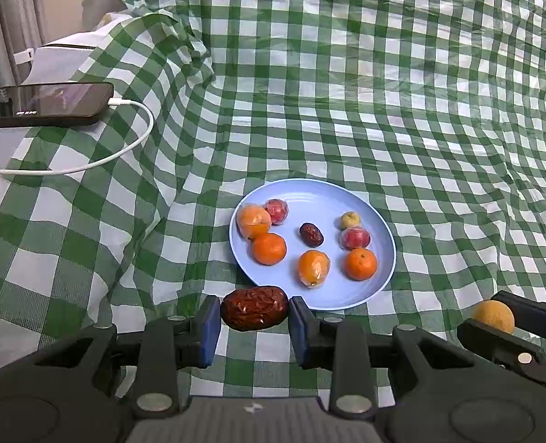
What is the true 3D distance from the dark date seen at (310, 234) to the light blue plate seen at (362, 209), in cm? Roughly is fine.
about 9 cm
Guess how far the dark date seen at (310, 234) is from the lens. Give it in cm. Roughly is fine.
about 40 cm
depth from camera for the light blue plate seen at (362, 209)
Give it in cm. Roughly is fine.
about 44 cm
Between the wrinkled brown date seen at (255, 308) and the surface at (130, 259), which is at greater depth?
the surface at (130, 259)
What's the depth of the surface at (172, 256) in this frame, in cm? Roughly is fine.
about 37 cm
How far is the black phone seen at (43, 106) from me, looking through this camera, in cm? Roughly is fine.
about 27 cm
